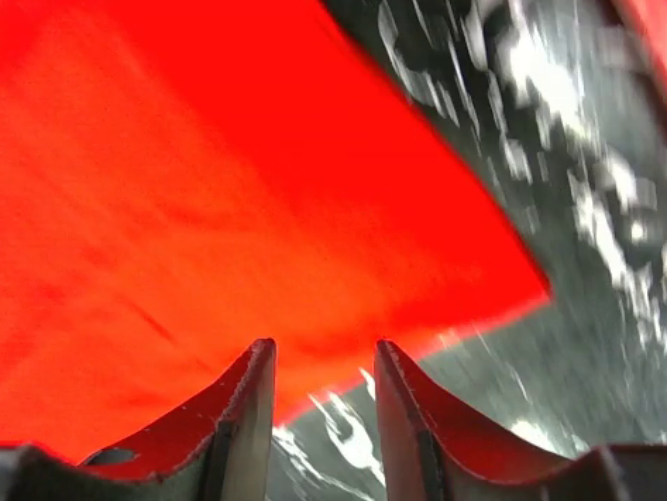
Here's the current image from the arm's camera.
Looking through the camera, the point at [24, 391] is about 33cm away.
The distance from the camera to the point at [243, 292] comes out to 26cm.
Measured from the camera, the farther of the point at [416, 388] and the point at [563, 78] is the point at [563, 78].
